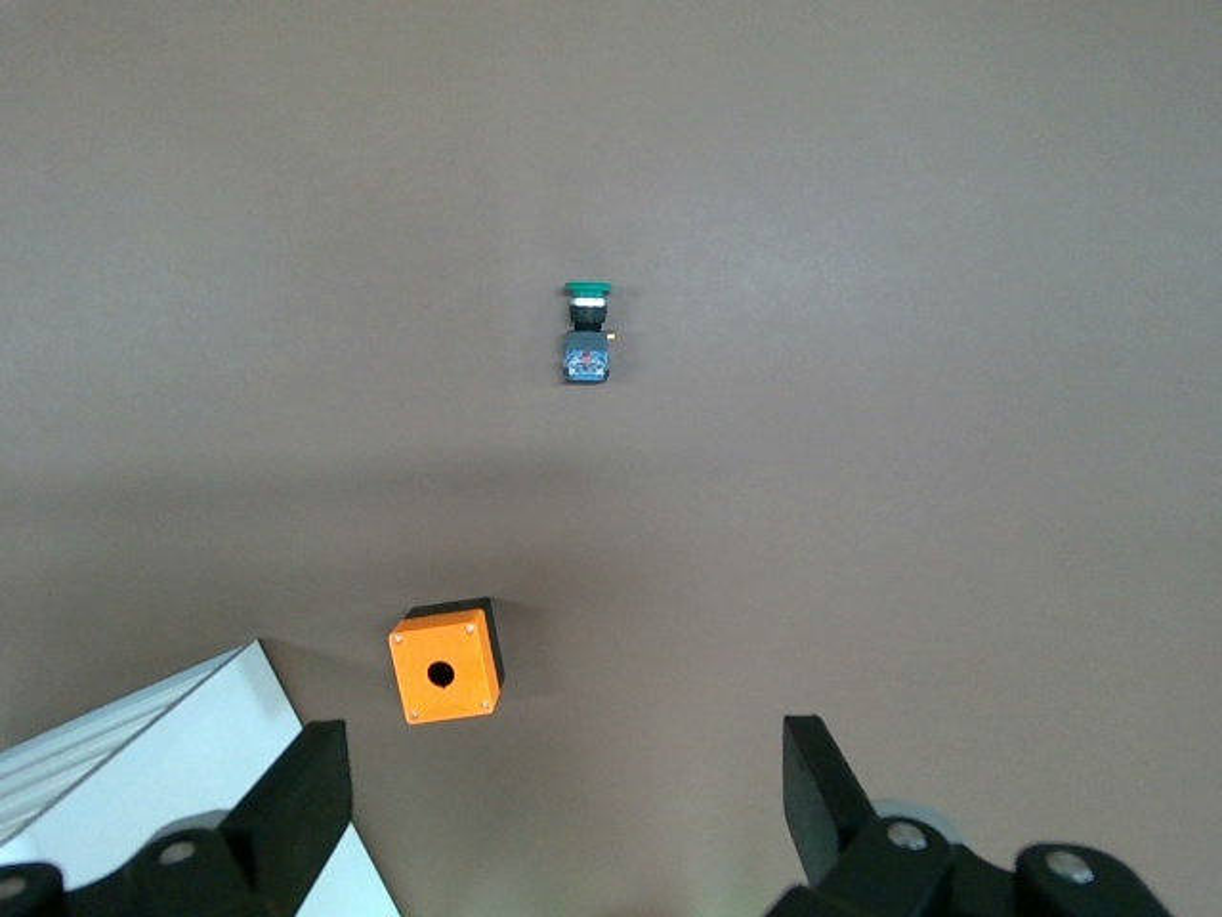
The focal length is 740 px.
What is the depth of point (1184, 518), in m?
0.621
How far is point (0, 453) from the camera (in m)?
0.634
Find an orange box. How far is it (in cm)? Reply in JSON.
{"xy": [443, 648], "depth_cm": 58.7}
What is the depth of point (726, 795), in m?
0.672
